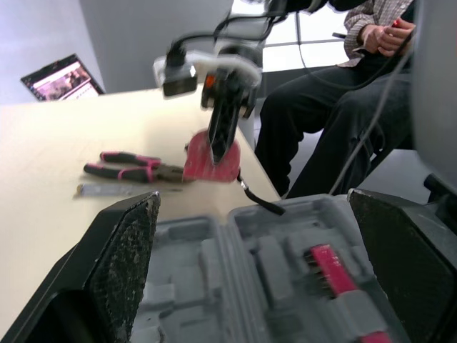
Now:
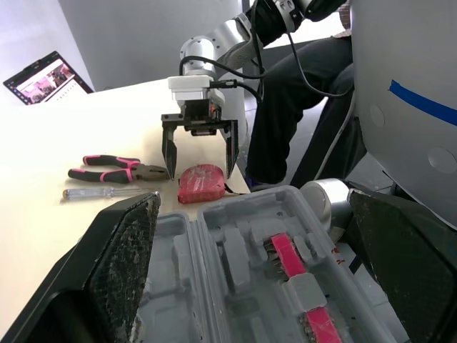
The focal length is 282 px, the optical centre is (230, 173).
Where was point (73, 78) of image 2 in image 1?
[89, 81]
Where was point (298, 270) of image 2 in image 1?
[347, 286]
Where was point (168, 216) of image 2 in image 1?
[194, 219]
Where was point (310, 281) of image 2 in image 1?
[363, 299]
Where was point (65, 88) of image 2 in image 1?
[80, 90]
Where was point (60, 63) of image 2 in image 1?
[77, 66]
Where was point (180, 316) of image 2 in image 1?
[212, 331]
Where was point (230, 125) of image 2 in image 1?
moved
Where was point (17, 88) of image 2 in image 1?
[34, 85]
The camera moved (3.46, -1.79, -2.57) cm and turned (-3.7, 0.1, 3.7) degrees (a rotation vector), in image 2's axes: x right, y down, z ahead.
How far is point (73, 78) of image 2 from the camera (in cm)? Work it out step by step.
Same point in image 1: (89, 81)
Lens distortion: small
Without the rotation = (89, 81) rotated by (3.7, -0.1, -3.7) degrees = (79, 70)
Shift in y = 70 − 78 = -8 px, too small to triangulate
Depth ≈ 93.8 cm
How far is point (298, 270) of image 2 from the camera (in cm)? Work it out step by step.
Same point in image 1: (347, 286)
Lens distortion: small
Without the rotation = (347, 286) rotated by (3.7, -0.1, -3.7) degrees = (350, 258)
Shift in x = 350 − 298 = 52 px
Pixels from centre = 350 − 230 = 120 px
Depth = (focal length × move right − pixels from centre × move ahead) ÷ shift = (282 × 3.46 − 120 × (-2.57)) ÷ 52 = (975.72 − (-308.4)) ÷ 52 = 1284.12 ÷ 52 = 24.7 cm
